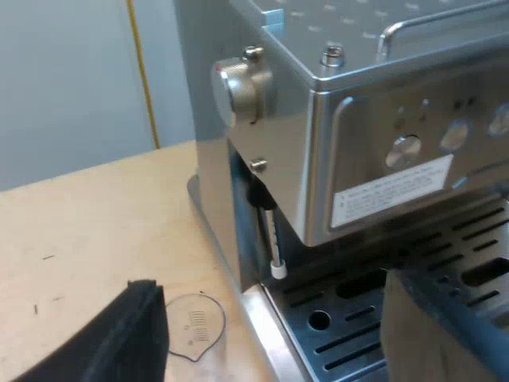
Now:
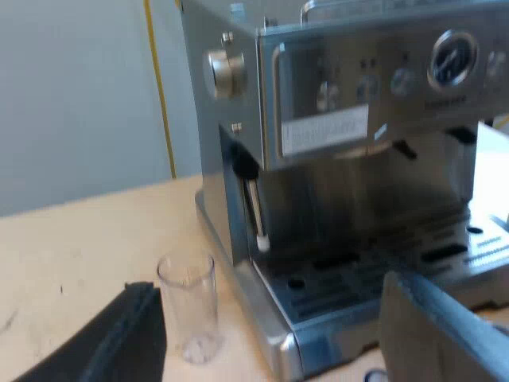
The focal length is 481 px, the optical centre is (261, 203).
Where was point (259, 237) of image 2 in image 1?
[275, 267]
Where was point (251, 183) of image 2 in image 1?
[268, 213]
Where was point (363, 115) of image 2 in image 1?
[443, 167]
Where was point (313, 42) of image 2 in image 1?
[396, 86]
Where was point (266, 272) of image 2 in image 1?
[281, 302]
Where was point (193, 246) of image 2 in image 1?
[187, 245]
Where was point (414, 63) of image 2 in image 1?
out of view
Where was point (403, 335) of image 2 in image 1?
on the gripper
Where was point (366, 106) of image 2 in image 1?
[450, 156]
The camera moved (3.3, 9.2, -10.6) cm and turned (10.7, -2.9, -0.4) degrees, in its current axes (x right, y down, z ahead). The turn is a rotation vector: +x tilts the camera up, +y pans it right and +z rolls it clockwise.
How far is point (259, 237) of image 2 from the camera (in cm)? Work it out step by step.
In image 1: (275, 267)
Lens distortion: small
Corrected for the turn = (275, 267) rotated by (-10.7, 2.9, 0.4) degrees = (300, 362)
Parallax in y = 362 − 237 = 125 px
Pixels from centre = 362 − 203 = 159 px
Depth = (focal length × move down − pixels from centre × move ahead) / parallax = (481 × 9.2 − 159 × (-10.6)) / 125 = (4425.2 − (-1685.4)) / 125 = 6110.6 / 125 = 48.9 cm
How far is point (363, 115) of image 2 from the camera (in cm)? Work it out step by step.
In image 1: (443, 167)
Lens distortion: small
Corrected for the turn = (443, 167) rotated by (-10.7, 2.9, 0.4) degrees = (472, 259)
Parallax in y = 259 − 115 = 144 px
Pixels from centre = 259 − 203 = 56 px
Depth = (focal length × move down − pixels from centre × move ahead) / parallax = (481 × 9.2 − 56 × (-10.6)) / 144 = (4425.2 − (-593.6)) / 144 = 5018.8 / 144 = 34.9 cm
